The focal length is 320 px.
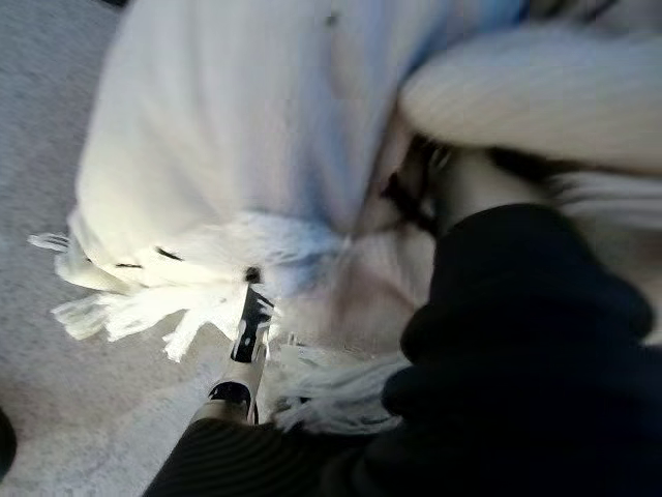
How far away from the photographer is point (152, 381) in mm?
266

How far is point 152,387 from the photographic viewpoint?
0.266 metres

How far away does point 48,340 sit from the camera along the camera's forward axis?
0.794 ft

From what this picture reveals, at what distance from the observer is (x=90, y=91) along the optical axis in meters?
0.296

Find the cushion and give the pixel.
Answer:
(238, 134)

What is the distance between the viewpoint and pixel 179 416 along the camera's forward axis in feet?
0.890

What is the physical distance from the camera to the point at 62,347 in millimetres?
245

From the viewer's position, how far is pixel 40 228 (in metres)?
0.255

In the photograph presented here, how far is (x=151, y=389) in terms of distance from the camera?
26.5cm
